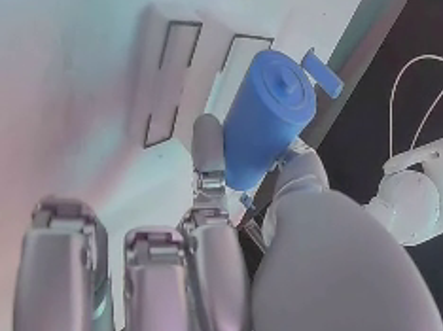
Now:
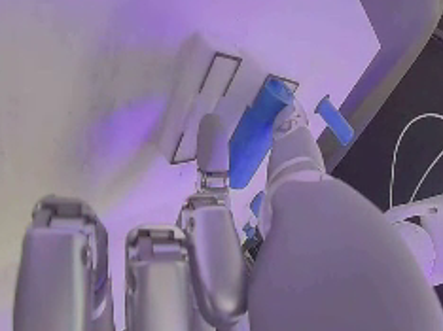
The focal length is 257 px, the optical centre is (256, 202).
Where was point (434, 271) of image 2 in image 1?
[440, 219]
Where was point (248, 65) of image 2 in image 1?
[211, 28]
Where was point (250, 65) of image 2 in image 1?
[214, 27]
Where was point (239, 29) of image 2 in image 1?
out of view
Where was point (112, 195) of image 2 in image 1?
[92, 190]
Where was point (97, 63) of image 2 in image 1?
[48, 62]
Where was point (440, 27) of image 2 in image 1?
out of view
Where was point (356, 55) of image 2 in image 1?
[339, 3]
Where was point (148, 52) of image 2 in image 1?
[100, 38]
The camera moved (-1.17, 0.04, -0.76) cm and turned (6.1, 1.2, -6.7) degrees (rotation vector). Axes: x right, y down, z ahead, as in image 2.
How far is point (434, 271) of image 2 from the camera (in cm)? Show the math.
In image 1: (440, 219)
Lens distortion: too large to triangulate
Estimated depth ~ 32.6 cm
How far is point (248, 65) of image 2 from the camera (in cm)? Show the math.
In image 1: (211, 28)
Lens distortion: too large to triangulate
Estimated depth ~ 12.3 cm
